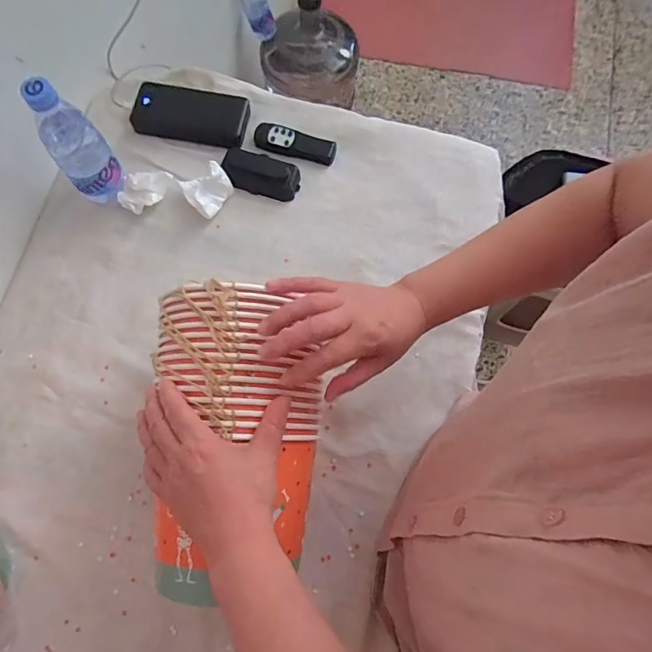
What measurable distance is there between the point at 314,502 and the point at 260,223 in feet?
1.188

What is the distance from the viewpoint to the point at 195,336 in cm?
37.1

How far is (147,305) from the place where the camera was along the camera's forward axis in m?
0.552

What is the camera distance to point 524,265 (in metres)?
0.380

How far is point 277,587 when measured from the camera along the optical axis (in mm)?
277

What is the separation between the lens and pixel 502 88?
1.717 m

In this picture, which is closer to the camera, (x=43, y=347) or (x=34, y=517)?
(x=34, y=517)

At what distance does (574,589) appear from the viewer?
18.7 centimetres

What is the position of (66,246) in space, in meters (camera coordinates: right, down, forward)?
(-0.347, -0.105, 0.587)

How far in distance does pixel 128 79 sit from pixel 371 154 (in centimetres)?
38.4

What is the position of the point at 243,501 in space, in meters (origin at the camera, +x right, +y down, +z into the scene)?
(-0.058, 0.122, 0.300)

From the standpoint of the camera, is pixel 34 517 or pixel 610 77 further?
pixel 610 77

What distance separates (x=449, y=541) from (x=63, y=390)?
464 mm

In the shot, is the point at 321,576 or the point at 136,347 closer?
the point at 321,576

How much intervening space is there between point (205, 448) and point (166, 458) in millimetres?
39

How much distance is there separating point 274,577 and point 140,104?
0.635 metres

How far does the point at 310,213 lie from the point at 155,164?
226 millimetres

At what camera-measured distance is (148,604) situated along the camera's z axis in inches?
17.27

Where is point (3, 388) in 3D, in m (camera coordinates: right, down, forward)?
(-0.388, 0.076, 0.515)

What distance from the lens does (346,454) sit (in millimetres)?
503

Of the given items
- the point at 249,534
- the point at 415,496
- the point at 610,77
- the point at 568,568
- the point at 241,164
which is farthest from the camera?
the point at 610,77

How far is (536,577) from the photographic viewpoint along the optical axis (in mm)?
204

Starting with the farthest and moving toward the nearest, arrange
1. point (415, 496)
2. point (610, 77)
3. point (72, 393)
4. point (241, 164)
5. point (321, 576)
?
point (610, 77), point (241, 164), point (72, 393), point (321, 576), point (415, 496)
